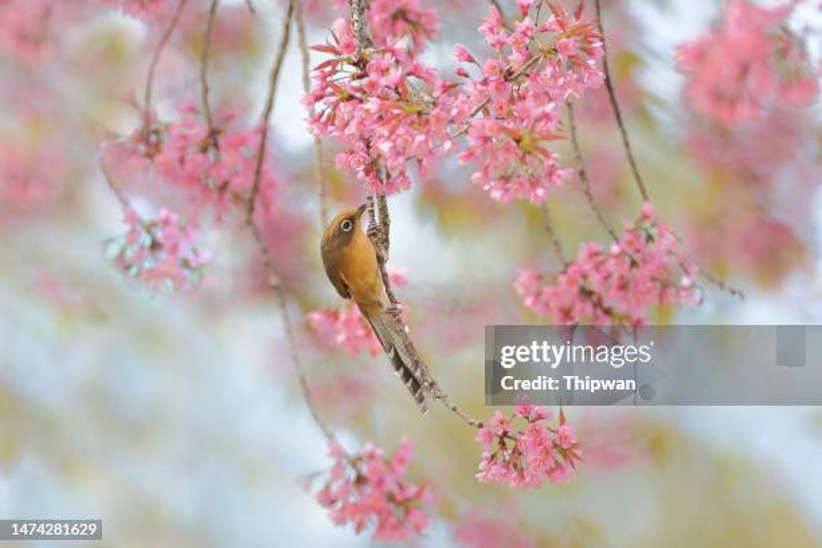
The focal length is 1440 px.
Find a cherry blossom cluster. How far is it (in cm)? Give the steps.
Pixel: (615, 278)
Edges: (525, 305), (685, 258)
Size in the image = sqrt((685 - 525)**2 + (305 - 258)**2) = 167 px
True size ~ 16.0 cm
Depth = focal length * true size / size in the image = 1440 * 16.0 / 167 = 138.0 cm
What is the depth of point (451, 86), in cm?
109.7
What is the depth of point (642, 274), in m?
1.368
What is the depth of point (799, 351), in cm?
164.5
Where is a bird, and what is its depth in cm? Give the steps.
Pixel: (371, 297)
Edges: (333, 219), (427, 407)
Size in the image = sqrt((427 - 333)**2 + (407 - 219)**2) = 210 px
True size ~ 18.9 cm
Depth = focal length * true size / size in the image = 1440 * 18.9 / 210 = 129.6 cm
